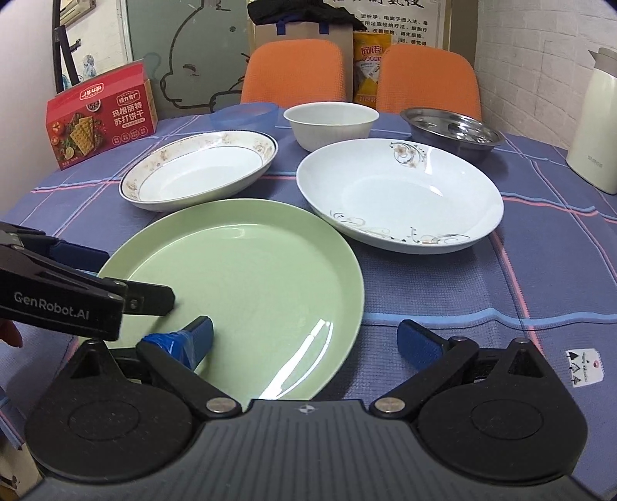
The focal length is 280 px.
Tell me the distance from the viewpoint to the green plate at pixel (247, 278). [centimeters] 18.5 cm
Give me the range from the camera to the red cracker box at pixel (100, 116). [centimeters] 39.5 cm
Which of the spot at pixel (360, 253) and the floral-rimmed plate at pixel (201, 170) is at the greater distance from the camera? The floral-rimmed plate at pixel (201, 170)
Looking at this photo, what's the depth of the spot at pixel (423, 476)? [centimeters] 3.4 cm
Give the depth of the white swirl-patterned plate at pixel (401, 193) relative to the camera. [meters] 0.257 m
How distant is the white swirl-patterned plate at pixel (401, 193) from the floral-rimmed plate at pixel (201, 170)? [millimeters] 222 mm
